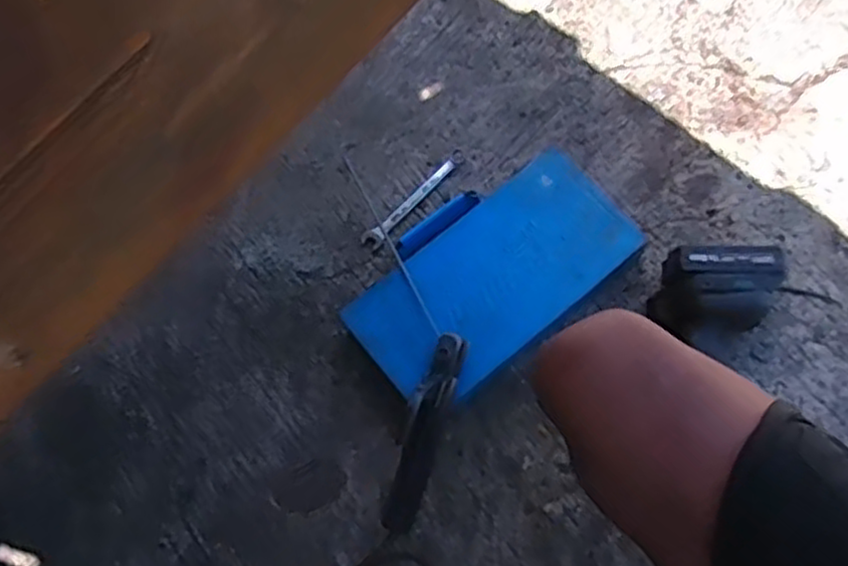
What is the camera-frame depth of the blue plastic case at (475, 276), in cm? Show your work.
Opposite edges: (382, 372), (606, 194)
Physical size across the view ≈ 30.9 cm
Size in pixels = √((606 - 382)² + (372 - 194)²) = 286 px
Focal length ≈ 740 px
Depth = focal length × physical size / size in pixels = 740 × 30.9 / 286 = 80.0 cm
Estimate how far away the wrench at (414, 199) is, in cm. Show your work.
Opposite edges: (365, 247), (459, 153)
Physical size across the view ≈ 15.1 cm
Size in pixels = √((459 - 365)² + (247 - 153)²) = 133 px
Depth = focal length × physical size / size in pixels = 740 × 15.1 / 133 = 84.0 cm
